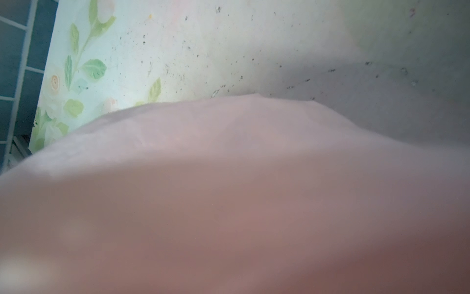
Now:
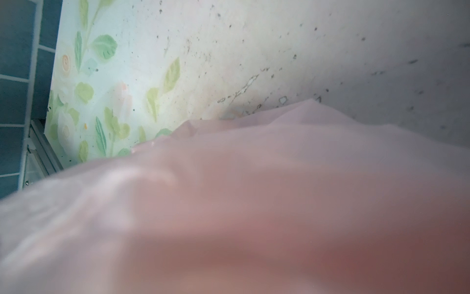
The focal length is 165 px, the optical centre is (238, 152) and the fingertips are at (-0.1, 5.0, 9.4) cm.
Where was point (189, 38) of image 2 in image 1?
[167, 64]
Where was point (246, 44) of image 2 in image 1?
[209, 69]
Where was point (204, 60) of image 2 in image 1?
[179, 79]
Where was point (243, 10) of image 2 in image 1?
[205, 45]
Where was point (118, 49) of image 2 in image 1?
[107, 71]
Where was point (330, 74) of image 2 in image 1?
[264, 88]
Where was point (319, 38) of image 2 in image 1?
[255, 65]
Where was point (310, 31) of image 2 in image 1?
[249, 61]
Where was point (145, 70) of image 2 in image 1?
[132, 88]
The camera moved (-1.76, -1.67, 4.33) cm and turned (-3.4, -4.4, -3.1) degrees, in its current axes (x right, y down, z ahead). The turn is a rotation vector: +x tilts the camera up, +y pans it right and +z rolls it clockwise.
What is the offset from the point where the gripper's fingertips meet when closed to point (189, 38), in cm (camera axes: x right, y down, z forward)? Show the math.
Same point in image 1: (167, 64)
Lens distortion: small
Without the rotation = (167, 64) rotated by (3.4, 4.4, 3.1) degrees = (185, 50)
Disparity in y = 50 - 38 = 12 px
Pixels from centre = 50 - 152 = -102 px
Depth = (focal length * move down - pixels from centre * move ahead) / disparity = (165 * (-1.67) - (-102) * 4.33) / 12 = (-275.55 - (-441.66)) / 12 = 166.11 / 12 = 13.8 cm
Right of the camera ~ -4.1 cm
Down from the camera ~ -8.9 cm
Offset = (right, down, depth) - fingertips = (-4.1, -8.9, 13.8) - (-0.1, 5.0, 9.4) = (-4.0, -13.9, 4.4) cm
If I closed now, would that point be between the fingertips? no
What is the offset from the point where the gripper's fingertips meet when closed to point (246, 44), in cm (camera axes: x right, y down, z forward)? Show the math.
Same point in image 1: (209, 69)
Lens distortion: small
Without the rotation = (209, 69) rotated by (3.4, 4.4, 3.1) degrees = (226, 56)
Disparity in x = 226 - 246 = -20 px
Pixels from centre = 226 - 238 = -12 px
Depth = (focal length * move right - pixels from centre * move ahead) / disparity = (165 * (-1.76) - (-12) * 4.33) / (-20) = (-290.4 - (-51.96)) / (-20) = -238.44 / (-20) = 11.9 cm
Right of the camera ~ 0.6 cm
Down from the camera ~ -7.3 cm
Offset = (right, down, depth) - fingertips = (0.6, -7.3, 11.9) - (-0.1, 5.0, 9.4) = (0.7, -12.3, 2.5) cm
If I closed now, would that point be between the fingertips? no
